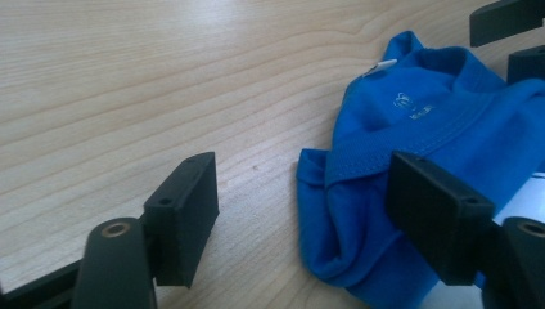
1. Of pixel column 468, row 98 and pixel column 170, row 21, which lies nearer to the camera?
pixel column 468, row 98
2. Which is nearer to us in this shot, pixel column 352, row 151 or pixel column 318, row 165?
pixel column 352, row 151
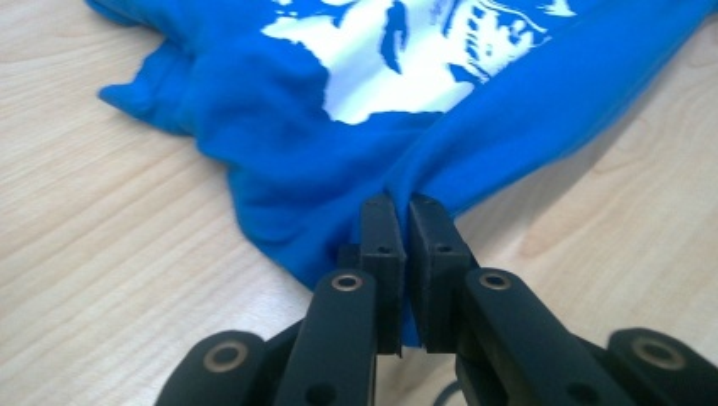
3. Of pixel column 305, row 53 and pixel column 231, row 256, which lies nearer to the camera?
pixel column 231, row 256
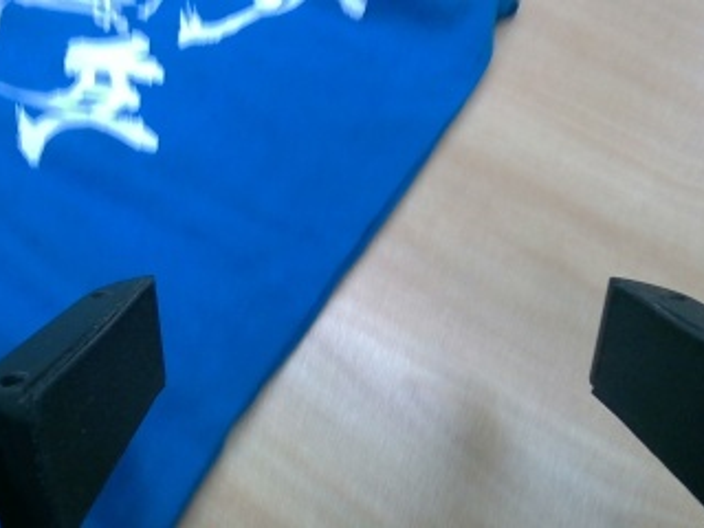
4. Of pixel column 328, row 331 and pixel column 82, row 133, which lies nearer to the camera?
pixel column 328, row 331
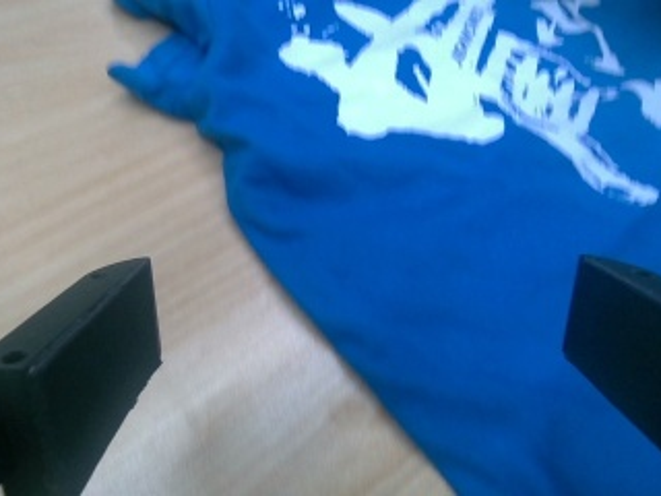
5. Of pixel column 58, row 474 and pixel column 54, row 162, which lies nearer to the camera?
pixel column 58, row 474
